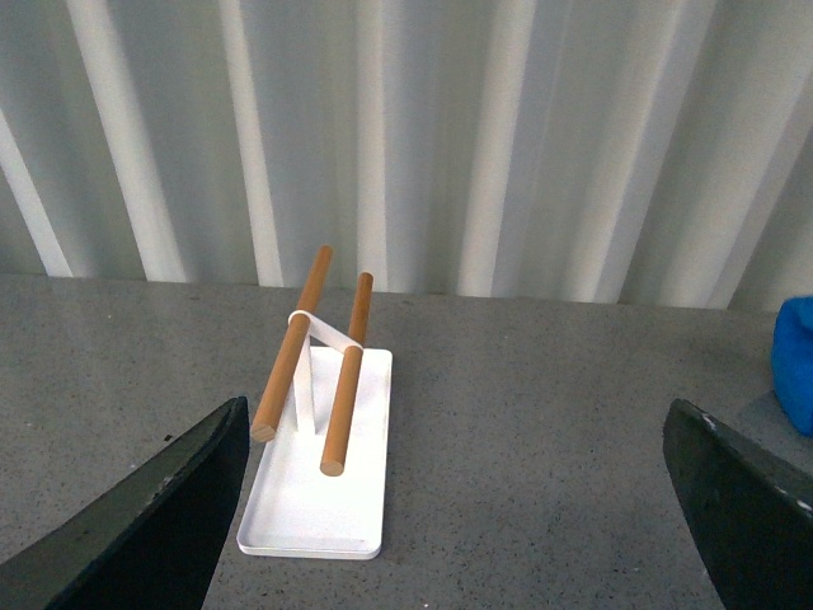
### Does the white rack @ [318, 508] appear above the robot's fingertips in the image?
no

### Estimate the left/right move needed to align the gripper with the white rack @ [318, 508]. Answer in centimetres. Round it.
left 8 cm

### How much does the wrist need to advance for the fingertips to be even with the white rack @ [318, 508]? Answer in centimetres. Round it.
19 cm

